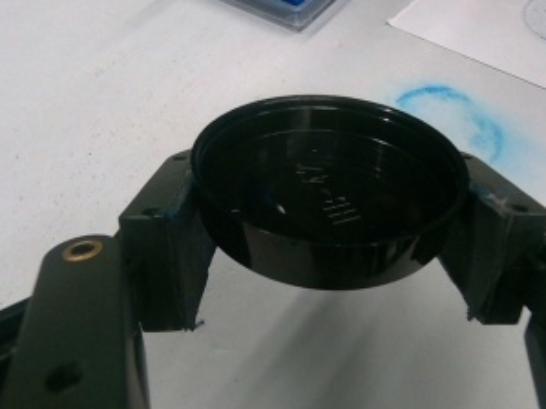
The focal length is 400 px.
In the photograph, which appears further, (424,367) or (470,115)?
(470,115)

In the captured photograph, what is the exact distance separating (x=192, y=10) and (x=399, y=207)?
0.607 feet

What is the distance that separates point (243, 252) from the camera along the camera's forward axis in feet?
0.26

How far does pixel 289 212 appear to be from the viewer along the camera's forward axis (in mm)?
98

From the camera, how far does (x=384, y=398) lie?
0.11 meters

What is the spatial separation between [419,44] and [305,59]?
0.181 ft

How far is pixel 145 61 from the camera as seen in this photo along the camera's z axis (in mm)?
206

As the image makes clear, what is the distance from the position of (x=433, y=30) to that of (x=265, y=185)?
0.478ft

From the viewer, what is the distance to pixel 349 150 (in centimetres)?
10.5

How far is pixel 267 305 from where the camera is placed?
13.3cm

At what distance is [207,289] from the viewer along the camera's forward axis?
139 millimetres

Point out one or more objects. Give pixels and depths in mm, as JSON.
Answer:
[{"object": "black cap", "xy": [329, 185], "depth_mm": 100}]

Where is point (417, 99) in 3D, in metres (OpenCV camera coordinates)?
(0.063, -0.046, 0.170)

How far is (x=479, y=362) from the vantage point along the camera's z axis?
0.378ft

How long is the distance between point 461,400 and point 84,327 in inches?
4.12

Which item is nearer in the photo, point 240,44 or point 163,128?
point 163,128

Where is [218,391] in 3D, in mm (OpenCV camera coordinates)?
(-16, 57, 122)

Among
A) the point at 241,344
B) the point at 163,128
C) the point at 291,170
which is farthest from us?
the point at 163,128
